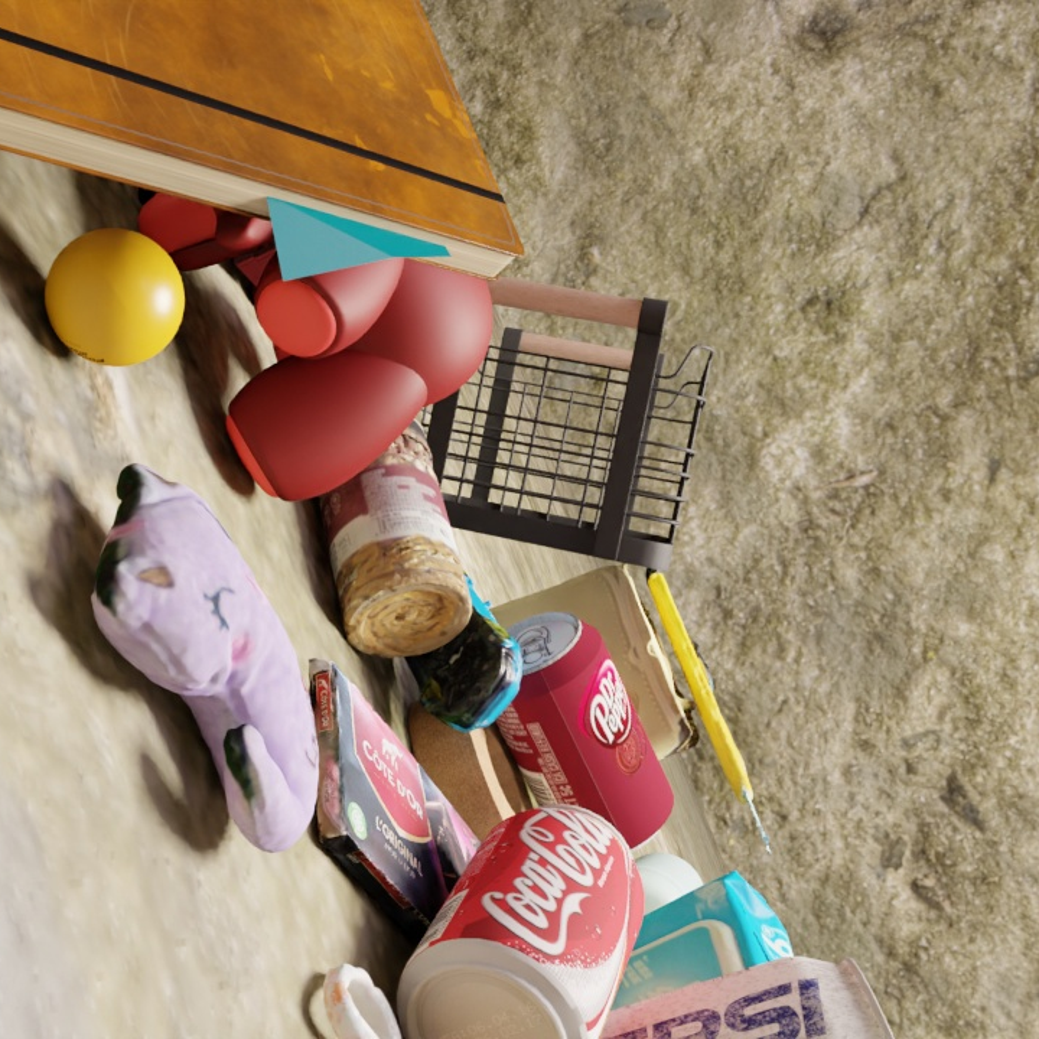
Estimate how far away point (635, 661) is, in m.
0.689
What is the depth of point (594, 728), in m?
0.613
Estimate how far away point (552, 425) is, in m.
0.705
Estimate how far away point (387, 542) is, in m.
0.560
